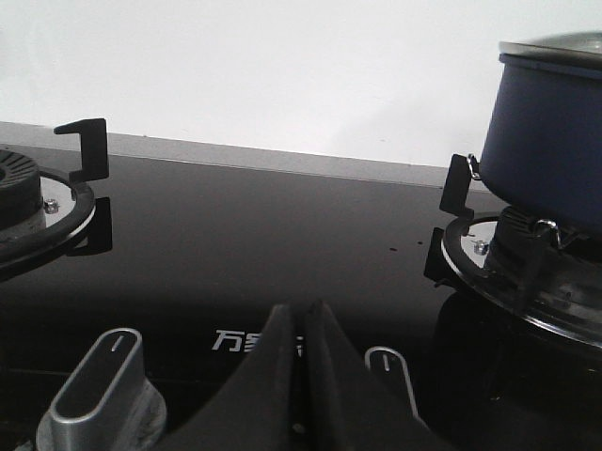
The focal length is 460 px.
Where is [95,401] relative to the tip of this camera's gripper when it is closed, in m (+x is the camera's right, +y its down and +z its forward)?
(-0.062, 0.026, 0.026)

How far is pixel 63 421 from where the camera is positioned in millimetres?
134

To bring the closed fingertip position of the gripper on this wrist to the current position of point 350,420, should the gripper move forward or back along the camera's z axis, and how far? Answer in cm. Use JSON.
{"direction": "back", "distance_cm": 5.0}

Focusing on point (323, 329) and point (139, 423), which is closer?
point (323, 329)

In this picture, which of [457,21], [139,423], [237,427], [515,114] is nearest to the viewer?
[237,427]

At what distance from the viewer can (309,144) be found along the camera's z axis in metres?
0.570

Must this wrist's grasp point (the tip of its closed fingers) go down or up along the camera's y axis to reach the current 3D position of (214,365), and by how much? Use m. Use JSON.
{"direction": "down", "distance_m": 0.042}

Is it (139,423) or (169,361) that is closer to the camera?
(139,423)

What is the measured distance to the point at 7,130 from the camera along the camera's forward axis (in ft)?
1.737

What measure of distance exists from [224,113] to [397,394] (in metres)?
0.453

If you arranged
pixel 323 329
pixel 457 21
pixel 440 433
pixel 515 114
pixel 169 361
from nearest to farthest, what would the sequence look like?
pixel 323 329 → pixel 440 433 → pixel 169 361 → pixel 515 114 → pixel 457 21

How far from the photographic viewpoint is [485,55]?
0.535m

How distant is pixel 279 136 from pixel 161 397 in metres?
0.423

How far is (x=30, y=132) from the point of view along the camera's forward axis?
53.0 cm

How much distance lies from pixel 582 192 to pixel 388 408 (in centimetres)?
22.8

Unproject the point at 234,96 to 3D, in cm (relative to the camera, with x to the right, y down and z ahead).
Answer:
(-7.8, -13.0, 54.4)

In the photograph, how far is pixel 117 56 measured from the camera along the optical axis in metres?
0.524

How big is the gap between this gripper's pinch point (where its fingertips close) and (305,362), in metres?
0.025

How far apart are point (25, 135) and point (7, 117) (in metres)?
0.058

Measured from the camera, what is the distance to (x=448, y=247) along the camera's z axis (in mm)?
340

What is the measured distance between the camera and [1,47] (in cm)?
51.8

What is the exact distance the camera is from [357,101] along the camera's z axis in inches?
21.70

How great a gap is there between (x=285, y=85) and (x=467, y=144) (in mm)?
236

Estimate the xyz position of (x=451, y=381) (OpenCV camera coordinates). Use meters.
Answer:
(0.074, 0.085, 0.229)

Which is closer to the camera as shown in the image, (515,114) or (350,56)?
(515,114)

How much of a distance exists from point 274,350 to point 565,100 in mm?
235

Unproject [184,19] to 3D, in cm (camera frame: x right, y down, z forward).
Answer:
(-12.7, -20.5, 51.0)
